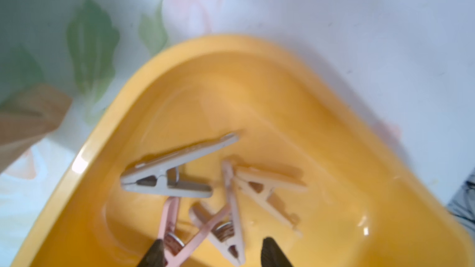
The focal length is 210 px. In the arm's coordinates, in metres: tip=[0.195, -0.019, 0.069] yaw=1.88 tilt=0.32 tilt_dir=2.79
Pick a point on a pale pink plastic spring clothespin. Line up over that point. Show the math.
Pale pink plastic spring clothespin: pixel (178, 250)
Where the gripper would land: (201, 193)
Error right in the image ~ -0.016 m
Error up in the image ~ -0.038 m
Image right, in the arm's axes = (cos(yaw), sin(yaw)) = (cos(1.88), sin(1.88)) = (-0.304, 0.953)
Image up, in the arm's axes = (-sin(yaw), cos(yaw)) = (-0.953, -0.304)
Move = error right * image right + error up * image up = -0.016 * (-0.304, 0.953) + (-0.038) * (-0.953, -0.304) = (0.041, -0.004) m
Target = tip + move = (0.195, -0.019) + (0.041, -0.004) = (0.236, -0.023) m
Length of the move = sqrt(0.041**2 + (-0.004)**2) = 0.041 m
Lined up already (within 0.02 m)? 0.041 >= 0.02, so no
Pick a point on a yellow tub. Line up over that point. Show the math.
Yellow tub: pixel (383, 249)
Where the gripper would land: (201, 193)
Error right in the image ~ 0.152 m
Error up in the image ~ -0.059 m
Image right, in the arm's axes = (cos(yaw), sin(yaw)) = (cos(1.88), sin(1.88)) = (-0.304, 0.953)
Image up, in the arm's axes = (-sin(yaw), cos(yaw)) = (-0.953, -0.304)
Move = error right * image right + error up * image up = 0.152 * (-0.304, 0.953) + (-0.059) * (-0.953, -0.304) = (0.010, 0.163) m
Target = tip + move = (0.195, -0.019) + (0.010, 0.163) = (0.205, 0.144) m
Length of the move = sqrt(0.010**2 + 0.163**2) = 0.163 m
Lined up already (within 0.02 m)? 0.163 >= 0.02, so no
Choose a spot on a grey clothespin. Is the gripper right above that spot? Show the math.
Grey clothespin: pixel (145, 178)
Where the gripper would land: (201, 193)
Error right in the image ~ -0.036 m
Error up in the image ~ 0.013 m
Image right, in the arm's axes = (cos(yaw), sin(yaw)) = (cos(1.88), sin(1.88)) = (-0.304, 0.953)
Image up, in the arm's axes = (-sin(yaw), cos(yaw)) = (-0.953, -0.304)
Move = error right * image right + error up * image up = -0.036 * (-0.304, 0.953) + 0.013 * (-0.953, -0.304) = (-0.001, -0.038) m
Target = tip + move = (0.195, -0.019) + (-0.001, -0.038) = (0.194, -0.057) m
Length of the move = sqrt((-0.001)**2 + (-0.038)**2) = 0.038 m
Lined up (within 0.02 m)? 0.038 >= 0.02, so no
